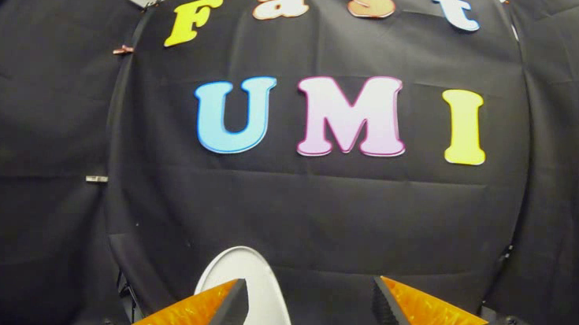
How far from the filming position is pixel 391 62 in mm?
842

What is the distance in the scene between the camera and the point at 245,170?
0.943 metres

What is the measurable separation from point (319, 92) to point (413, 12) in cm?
61.7

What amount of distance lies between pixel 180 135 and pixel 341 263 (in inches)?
34.24

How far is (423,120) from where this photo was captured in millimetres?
794

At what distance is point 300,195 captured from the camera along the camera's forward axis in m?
0.884

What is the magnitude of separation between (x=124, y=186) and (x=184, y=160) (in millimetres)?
432

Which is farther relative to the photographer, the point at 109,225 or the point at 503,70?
the point at 109,225

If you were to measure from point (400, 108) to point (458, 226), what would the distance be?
522 mm

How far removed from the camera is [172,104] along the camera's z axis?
1.059m

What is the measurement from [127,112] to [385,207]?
1307mm

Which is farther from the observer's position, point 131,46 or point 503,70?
point 131,46

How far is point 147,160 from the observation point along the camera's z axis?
1075 mm

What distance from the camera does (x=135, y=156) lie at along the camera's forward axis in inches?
43.28

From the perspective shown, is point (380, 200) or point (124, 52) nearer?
point (380, 200)

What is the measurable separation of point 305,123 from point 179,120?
1.825 feet

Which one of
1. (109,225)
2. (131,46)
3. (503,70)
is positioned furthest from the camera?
(131,46)

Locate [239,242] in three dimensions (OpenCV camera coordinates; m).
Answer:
(-0.197, 0.351, 0.940)

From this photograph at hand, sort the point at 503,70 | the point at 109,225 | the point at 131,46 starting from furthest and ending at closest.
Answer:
1. the point at 131,46
2. the point at 109,225
3. the point at 503,70

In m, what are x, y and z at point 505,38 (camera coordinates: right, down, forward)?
(0.925, -0.671, 0.704)

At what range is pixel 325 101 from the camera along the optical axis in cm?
88.7

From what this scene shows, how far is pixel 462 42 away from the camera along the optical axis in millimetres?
768

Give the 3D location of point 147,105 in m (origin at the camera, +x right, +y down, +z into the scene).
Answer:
(-0.695, -0.325, 1.100)
